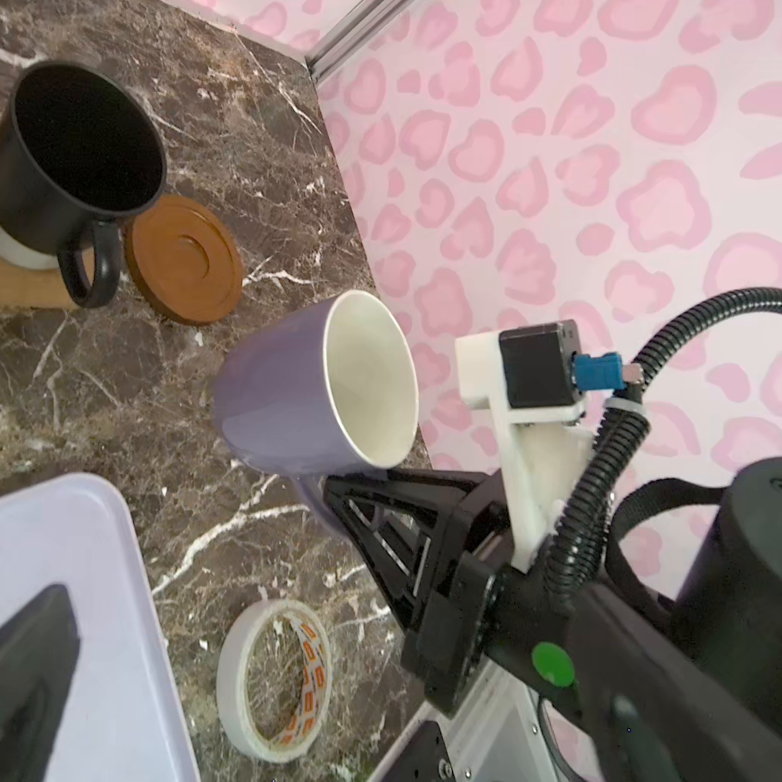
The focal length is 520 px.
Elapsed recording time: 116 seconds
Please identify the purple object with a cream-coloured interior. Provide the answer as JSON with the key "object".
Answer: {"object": "mug"}
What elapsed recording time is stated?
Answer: The stated elapsed recording time is 116 seconds.
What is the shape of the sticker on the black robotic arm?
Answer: The sticker is round.
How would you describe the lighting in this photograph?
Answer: Bright and fairly even
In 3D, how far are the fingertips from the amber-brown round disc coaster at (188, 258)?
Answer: about 0.380 meters
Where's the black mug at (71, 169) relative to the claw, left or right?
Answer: left
